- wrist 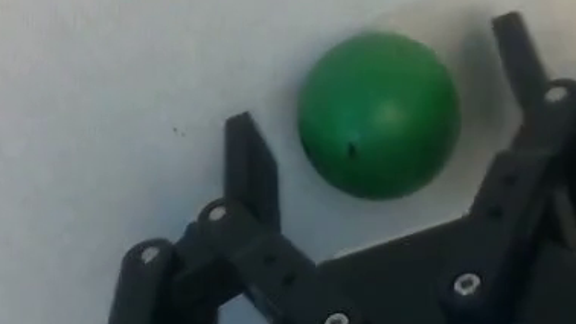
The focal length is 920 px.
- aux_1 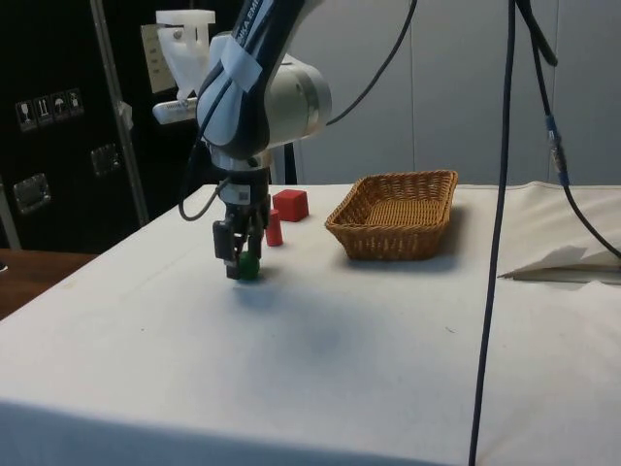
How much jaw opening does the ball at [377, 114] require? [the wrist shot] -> 1.6 inches
